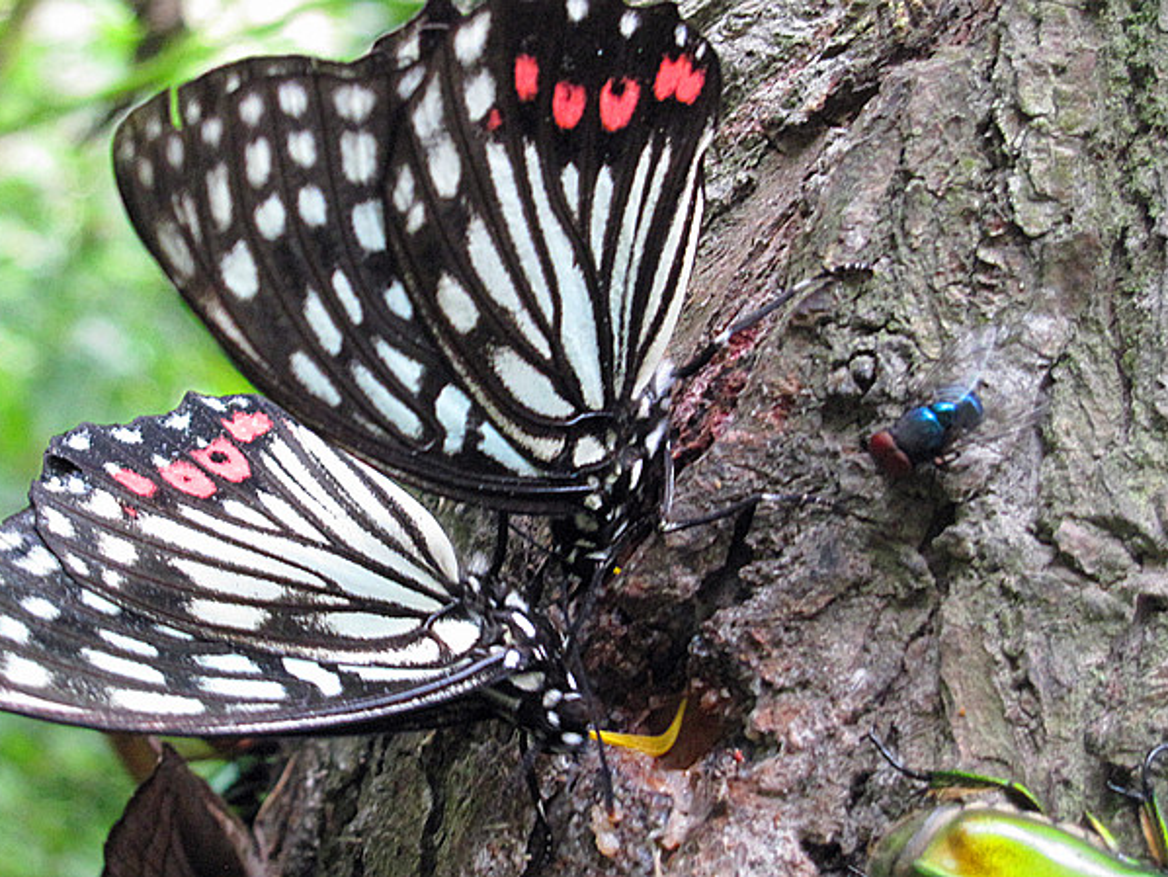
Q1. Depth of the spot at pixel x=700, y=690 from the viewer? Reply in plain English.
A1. The camera sees the spot at pixel x=700, y=690 at a depth of 11.6 centimetres.

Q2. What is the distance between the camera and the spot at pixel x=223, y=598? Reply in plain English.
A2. Seen from the camera, the spot at pixel x=223, y=598 lies at a depth of 13.0 centimetres.

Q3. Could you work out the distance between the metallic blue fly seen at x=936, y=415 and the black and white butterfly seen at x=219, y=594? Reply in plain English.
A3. As the crow flies, the metallic blue fly seen at x=936, y=415 to the black and white butterfly seen at x=219, y=594 is 5.2 centimetres.

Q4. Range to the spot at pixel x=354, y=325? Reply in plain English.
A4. The depth at the spot at pixel x=354, y=325 is 12.8 centimetres.

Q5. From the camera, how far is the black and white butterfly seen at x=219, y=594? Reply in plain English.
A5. Looking through the camera, the black and white butterfly seen at x=219, y=594 is about 13.0 centimetres away.

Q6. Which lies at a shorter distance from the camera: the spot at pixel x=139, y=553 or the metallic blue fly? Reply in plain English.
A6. Looking at the spot at pixel x=139, y=553 and the metallic blue fly, the camera sits closer to the metallic blue fly.

